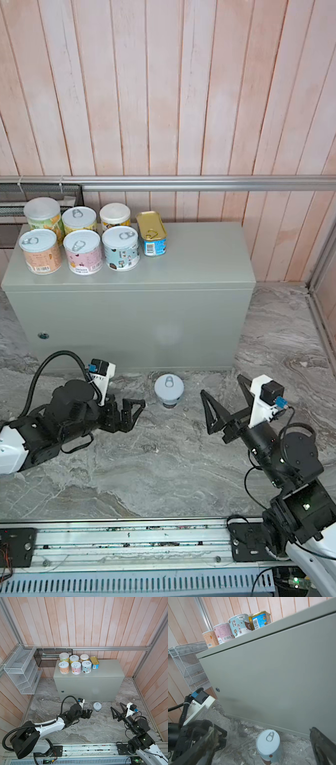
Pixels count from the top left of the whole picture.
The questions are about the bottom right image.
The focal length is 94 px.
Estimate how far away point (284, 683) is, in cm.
26.9
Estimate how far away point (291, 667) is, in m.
0.239
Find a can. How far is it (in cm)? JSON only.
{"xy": [268, 743], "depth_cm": 27.9}
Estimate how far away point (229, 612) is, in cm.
68.8
